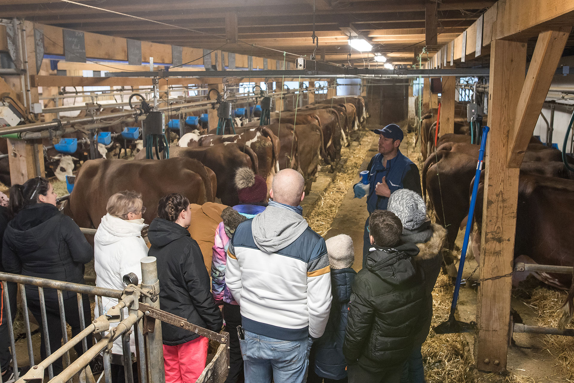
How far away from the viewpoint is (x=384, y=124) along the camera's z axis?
873 inches

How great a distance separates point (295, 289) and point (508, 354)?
2.54 meters

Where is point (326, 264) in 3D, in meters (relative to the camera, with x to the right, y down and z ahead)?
(0.21, 0.38, 2.36)

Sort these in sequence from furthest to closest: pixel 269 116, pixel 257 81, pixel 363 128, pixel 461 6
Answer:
pixel 363 128, pixel 257 81, pixel 269 116, pixel 461 6

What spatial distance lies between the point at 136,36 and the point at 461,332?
5.83 metres

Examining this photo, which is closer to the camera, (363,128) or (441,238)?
(441,238)

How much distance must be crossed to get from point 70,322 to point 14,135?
2.26 m

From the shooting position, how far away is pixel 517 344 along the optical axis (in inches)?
159

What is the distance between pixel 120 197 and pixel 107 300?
70 centimetres

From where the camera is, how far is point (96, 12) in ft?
15.0

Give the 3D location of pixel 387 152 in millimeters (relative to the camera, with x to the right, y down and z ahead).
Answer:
(977, -384, 4414)

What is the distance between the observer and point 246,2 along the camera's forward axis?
434 cm

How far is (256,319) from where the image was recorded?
2.51m

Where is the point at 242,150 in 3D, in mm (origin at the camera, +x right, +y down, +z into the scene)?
(-661, -607, 6723)

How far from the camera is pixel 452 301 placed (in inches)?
155

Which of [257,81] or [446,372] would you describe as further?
[257,81]

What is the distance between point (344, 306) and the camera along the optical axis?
2.63m

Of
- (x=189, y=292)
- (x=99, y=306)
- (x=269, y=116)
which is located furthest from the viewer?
(x=269, y=116)

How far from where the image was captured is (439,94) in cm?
1631

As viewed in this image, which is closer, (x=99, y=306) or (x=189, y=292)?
(x=99, y=306)

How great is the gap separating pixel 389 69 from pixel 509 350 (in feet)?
9.88

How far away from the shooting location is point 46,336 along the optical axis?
2.39 meters

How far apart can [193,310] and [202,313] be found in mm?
55
